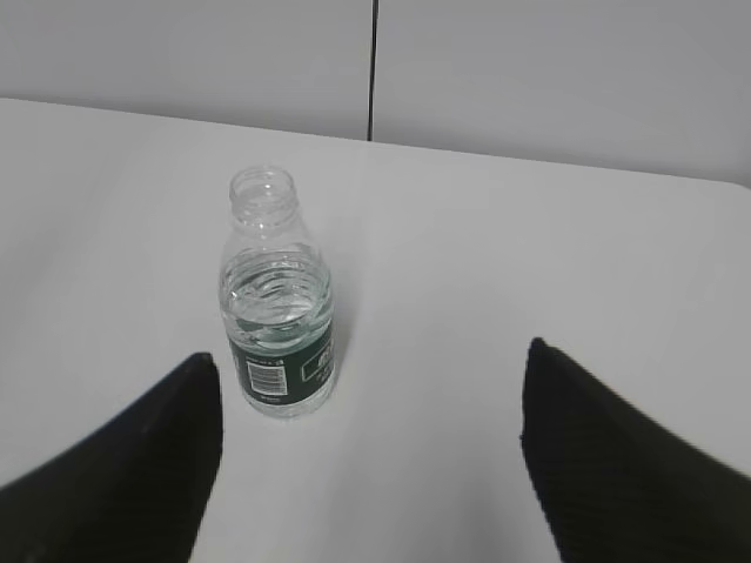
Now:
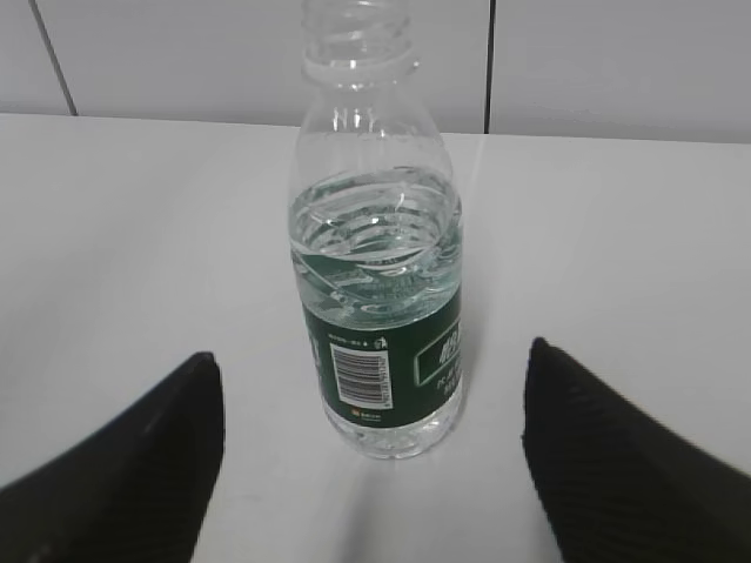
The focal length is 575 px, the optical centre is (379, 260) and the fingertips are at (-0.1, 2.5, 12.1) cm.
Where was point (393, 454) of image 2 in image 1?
[288, 417]
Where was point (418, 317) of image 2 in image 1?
[305, 346]
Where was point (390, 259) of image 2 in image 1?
[286, 321]
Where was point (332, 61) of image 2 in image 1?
[248, 222]
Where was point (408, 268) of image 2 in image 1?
[297, 323]
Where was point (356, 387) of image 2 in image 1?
[263, 384]
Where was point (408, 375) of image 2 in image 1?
[297, 376]
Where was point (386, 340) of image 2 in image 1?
[283, 360]
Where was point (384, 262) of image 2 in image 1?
[283, 323]
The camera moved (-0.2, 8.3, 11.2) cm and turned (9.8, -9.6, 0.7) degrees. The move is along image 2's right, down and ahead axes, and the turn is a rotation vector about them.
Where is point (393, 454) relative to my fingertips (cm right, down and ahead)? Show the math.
Match in image 1: (288, 417)
Lens distortion: small
With the camera's turn undone = (288, 417) rotated by (-9.8, 9.6, -0.7) degrees = (385, 527)
Disparity in y = 527 - 454 = 73 px
Pixels from centre = 527 - 260 = 267 px
Depth = (focal length × move down - pixels from centre × move ahead) / disparity = (575 × 8.3 - 267 × 11.2) / 73 = (4772.5 - 2990.4) / 73 = 1782.1 / 73 = 24.4 cm
Right of the camera = (x - centre x) × depth / focal length = (393 - 379) × 24.4 / 575 = 0.6 cm
Down from the camera = (y - centre y) × depth / focal length = (454 - 260) × 24.4 / 575 = 8.2 cm
Offset = (right, down, depth) - fingertips = (0.6, 8.2, 24.4) - (-0.1, 2.5, 12.1) = (0.7, 5.7, 12.3) cm
Between the fingers? no
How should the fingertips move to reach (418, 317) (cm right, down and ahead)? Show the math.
Match in image 1: (305, 346)
Lens distortion: small
With the camera's turn undone = (305, 346) rotated by (-9.8, 9.6, -0.7) degrees = (403, 450)
Disparity in y = 450 - 317 = 133 px
Pixels from centre = 450 - 260 = 190 px
Depth = (focal length × move down - pixels from centre × move ahead) / disparity = (575 × 8.3 - 190 × 11.2) / 133 = (4772.5 - 2128) / 133 = 2644.5 / 133 = 19.9 cm
Right of the camera = (x - centre x) × depth / focal length = (418 - 379) × 19.9 / 575 = 1.3 cm
Down from the camera = (y - centre y) × depth / focal length = (317 - 260) × 19.9 / 575 = 2.0 cm
Offset = (right, down, depth) - fingertips = (1.3, 2.0, 19.9) - (-0.1, 2.5, 12.1) = (1.4, -0.5, 7.8) cm
Between the fingers? no
